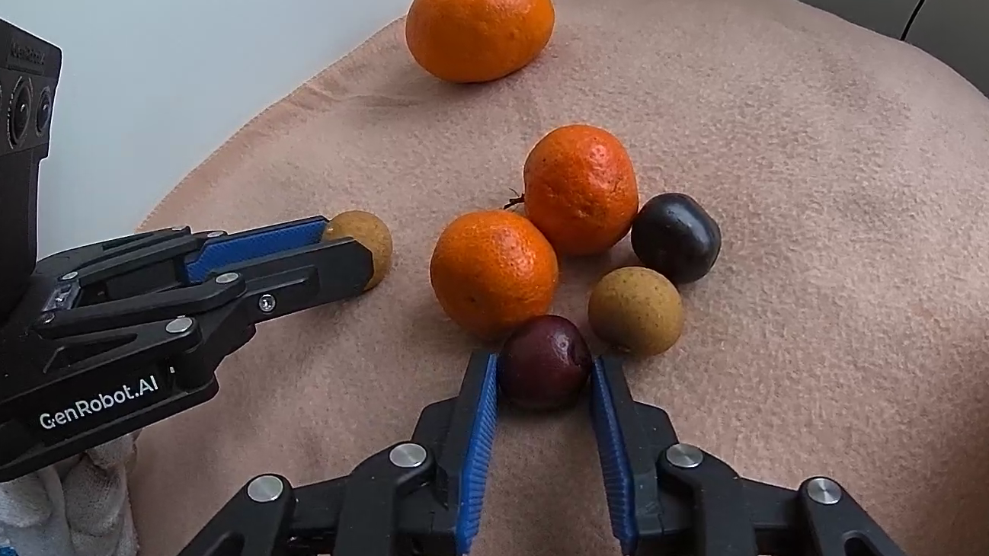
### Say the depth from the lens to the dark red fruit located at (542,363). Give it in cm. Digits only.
11.4

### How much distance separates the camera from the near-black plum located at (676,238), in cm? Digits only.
12.9

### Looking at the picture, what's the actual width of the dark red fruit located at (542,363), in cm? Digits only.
2.4

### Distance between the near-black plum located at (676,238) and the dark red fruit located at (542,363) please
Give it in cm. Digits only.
5.1

